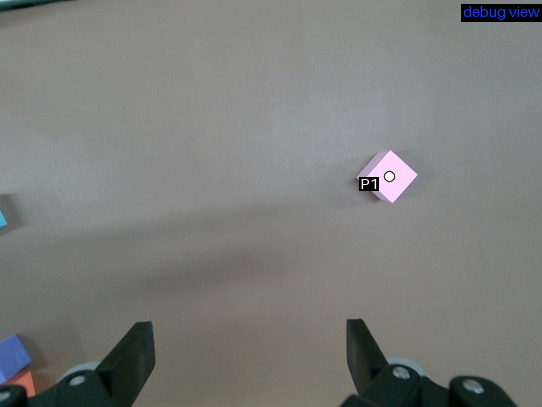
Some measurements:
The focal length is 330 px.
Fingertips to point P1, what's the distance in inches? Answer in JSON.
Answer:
{"answer_in": 16.2}
